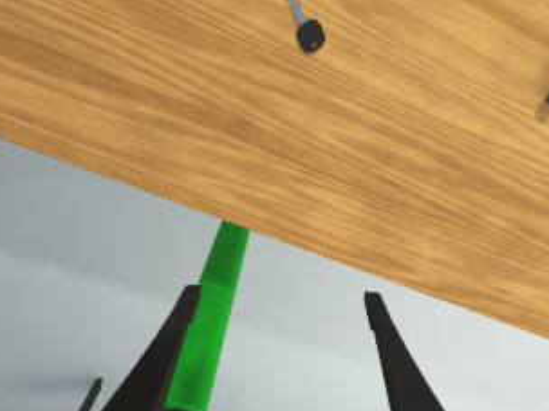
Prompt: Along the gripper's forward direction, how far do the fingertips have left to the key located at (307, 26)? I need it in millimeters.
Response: Approx. 226 millimeters

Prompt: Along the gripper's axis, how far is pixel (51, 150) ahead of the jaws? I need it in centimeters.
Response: Approx. 23.4 centimeters

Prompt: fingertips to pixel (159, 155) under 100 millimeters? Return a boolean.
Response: False

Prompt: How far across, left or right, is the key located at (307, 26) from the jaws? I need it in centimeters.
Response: Right by 1.4 centimeters

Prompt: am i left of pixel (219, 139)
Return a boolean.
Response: False

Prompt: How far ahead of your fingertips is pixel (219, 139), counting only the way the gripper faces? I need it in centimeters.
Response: Approx. 23.0 centimeters

